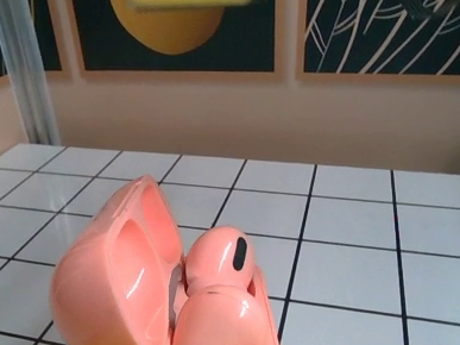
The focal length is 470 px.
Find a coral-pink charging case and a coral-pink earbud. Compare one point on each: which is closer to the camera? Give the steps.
Coral-pink charging case: at (109, 287), depth ≈ 6.2 cm
Coral-pink earbud: at (220, 259), depth ≈ 9.6 cm
Depths: 6.2 < 9.6
Closer: coral-pink charging case
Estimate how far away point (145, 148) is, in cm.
80.2
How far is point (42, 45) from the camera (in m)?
0.763
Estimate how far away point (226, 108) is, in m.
0.726
